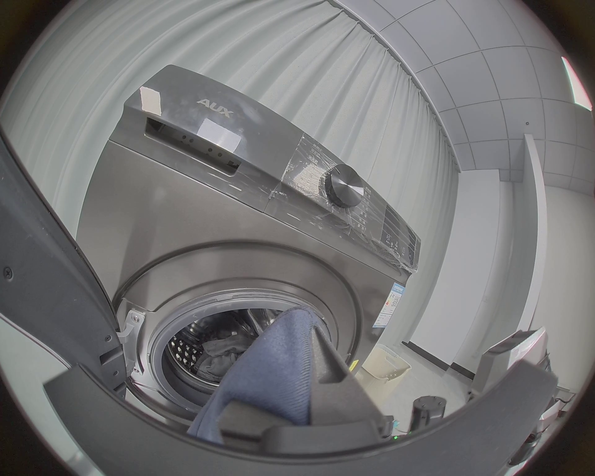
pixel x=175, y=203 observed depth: 5.6 in
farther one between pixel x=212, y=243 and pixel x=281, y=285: pixel x=281, y=285
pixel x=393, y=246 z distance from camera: 10.8 in
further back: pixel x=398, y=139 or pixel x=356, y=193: pixel x=398, y=139
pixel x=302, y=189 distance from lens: 7.3 in
